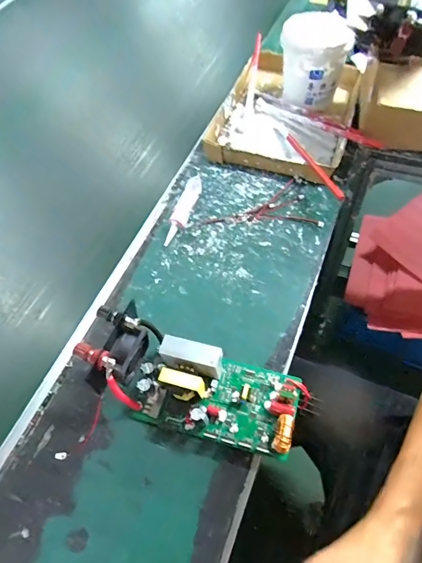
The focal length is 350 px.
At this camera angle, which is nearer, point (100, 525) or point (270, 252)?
point (100, 525)

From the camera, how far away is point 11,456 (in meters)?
0.424

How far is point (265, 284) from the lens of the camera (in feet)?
1.632

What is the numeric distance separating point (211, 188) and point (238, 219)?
9.0cm

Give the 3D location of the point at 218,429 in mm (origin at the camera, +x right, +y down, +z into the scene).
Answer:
(9, 173, 401)

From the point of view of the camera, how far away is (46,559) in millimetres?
364

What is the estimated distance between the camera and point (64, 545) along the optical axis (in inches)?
14.52

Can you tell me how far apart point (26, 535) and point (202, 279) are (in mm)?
353

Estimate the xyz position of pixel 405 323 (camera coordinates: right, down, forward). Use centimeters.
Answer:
(51.6, 11.2, 87.9)

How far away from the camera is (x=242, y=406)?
41.0 cm

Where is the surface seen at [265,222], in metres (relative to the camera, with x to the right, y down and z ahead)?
(0.089, -0.094, 0.556)

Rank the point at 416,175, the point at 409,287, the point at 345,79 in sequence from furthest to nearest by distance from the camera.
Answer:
the point at 409,287
the point at 345,79
the point at 416,175

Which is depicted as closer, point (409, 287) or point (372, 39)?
point (372, 39)

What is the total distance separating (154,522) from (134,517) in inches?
0.86

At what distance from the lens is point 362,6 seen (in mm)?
551

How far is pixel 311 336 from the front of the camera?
3.990 feet

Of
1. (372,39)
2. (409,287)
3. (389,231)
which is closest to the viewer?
(372,39)

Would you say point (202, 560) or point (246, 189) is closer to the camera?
point (202, 560)

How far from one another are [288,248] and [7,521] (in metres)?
0.476

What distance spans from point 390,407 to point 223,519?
1.164 ft

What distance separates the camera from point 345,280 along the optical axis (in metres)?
1.277

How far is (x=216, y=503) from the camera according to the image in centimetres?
37.5

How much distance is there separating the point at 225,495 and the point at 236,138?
1.952ft
